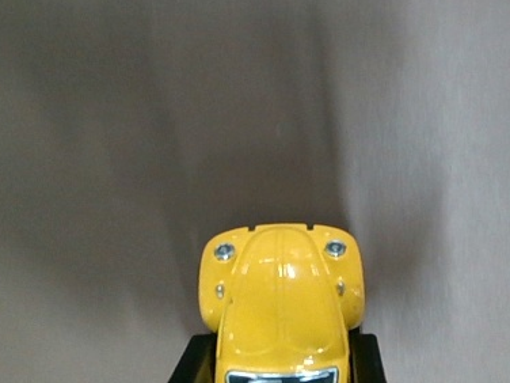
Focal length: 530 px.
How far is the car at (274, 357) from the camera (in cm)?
13.5
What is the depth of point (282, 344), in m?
0.133
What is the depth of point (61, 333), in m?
0.170
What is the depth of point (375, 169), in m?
0.161
